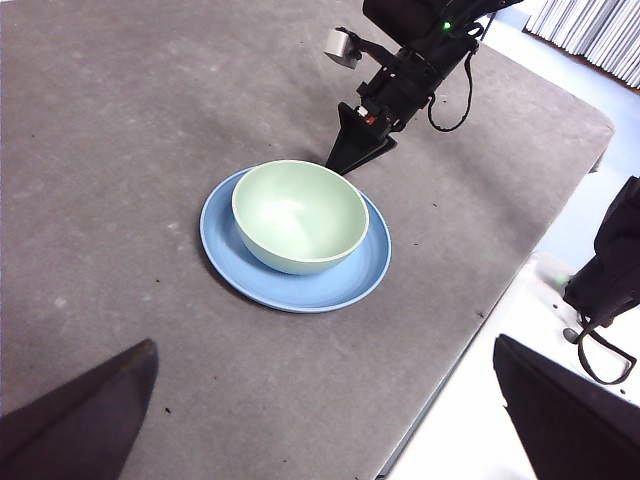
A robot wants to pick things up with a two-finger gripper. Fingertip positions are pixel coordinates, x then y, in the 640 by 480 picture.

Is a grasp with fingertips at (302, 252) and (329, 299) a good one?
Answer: Yes

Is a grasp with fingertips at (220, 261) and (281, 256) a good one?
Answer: No

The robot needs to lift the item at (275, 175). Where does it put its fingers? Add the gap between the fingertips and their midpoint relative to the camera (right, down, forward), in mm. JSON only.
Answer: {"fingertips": [[303, 228], [368, 246]], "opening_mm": 71, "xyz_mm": [9, -3, 479]}

